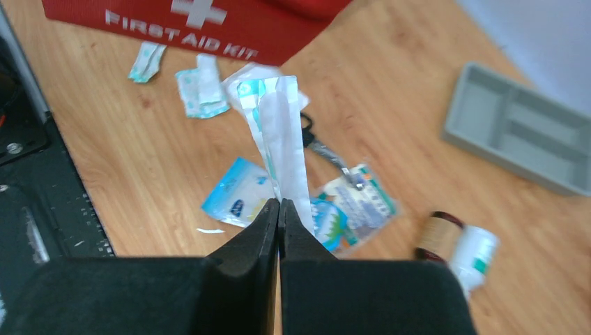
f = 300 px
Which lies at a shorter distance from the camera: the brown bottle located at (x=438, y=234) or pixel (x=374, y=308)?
pixel (x=374, y=308)

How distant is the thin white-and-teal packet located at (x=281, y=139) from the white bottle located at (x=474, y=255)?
around 13.9 in

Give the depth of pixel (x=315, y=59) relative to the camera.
around 19.3 in

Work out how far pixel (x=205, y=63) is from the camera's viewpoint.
around 17.9 in

